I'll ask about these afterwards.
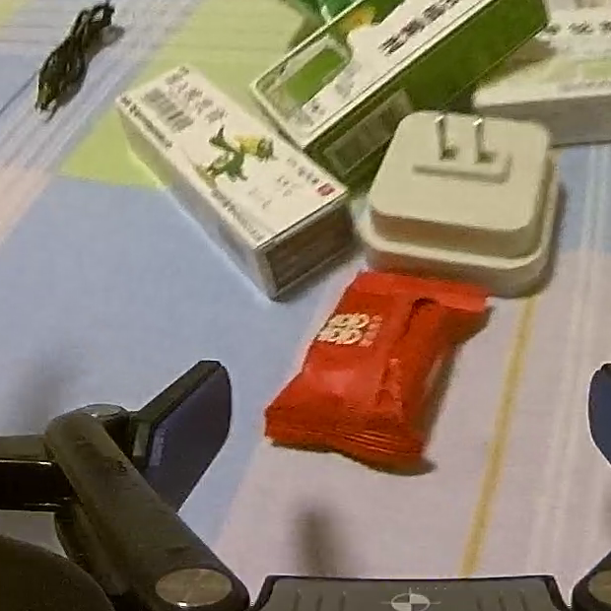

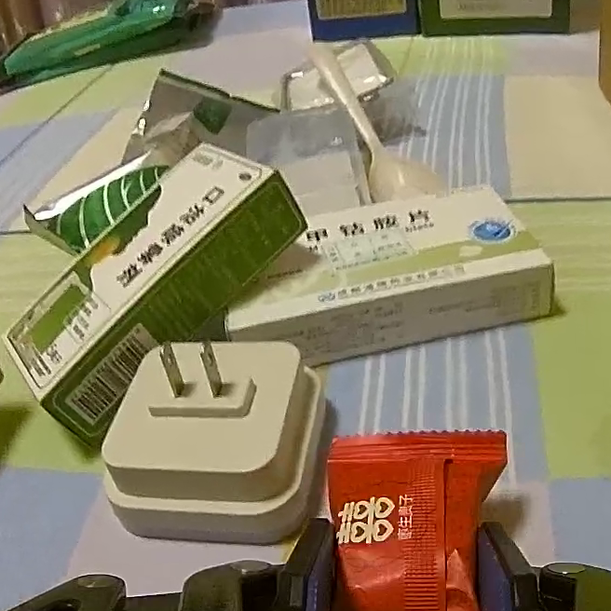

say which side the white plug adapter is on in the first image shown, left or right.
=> Right.
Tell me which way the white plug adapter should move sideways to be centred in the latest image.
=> Right.
